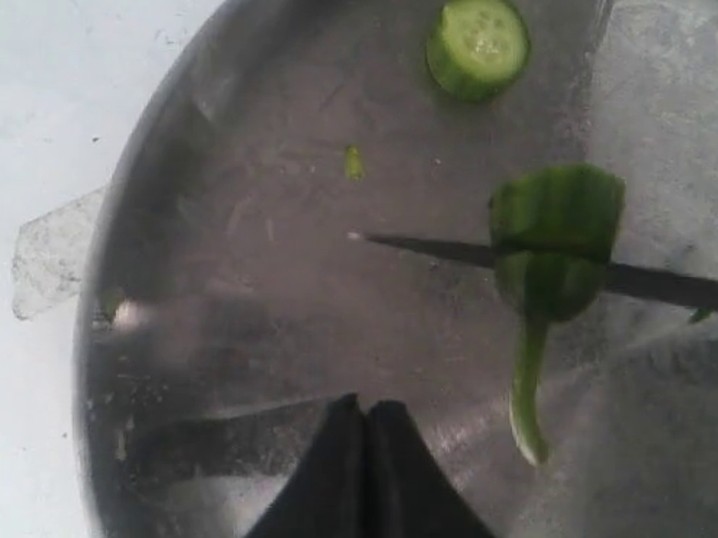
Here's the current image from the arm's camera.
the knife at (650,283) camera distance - 0.197 m
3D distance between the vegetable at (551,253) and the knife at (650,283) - 0.034 m
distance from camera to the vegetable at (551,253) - 0.185 m
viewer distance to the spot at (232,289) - 0.177 m
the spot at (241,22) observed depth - 0.176 m
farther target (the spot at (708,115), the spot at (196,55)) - the spot at (708,115)
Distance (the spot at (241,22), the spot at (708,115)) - 0.133 m
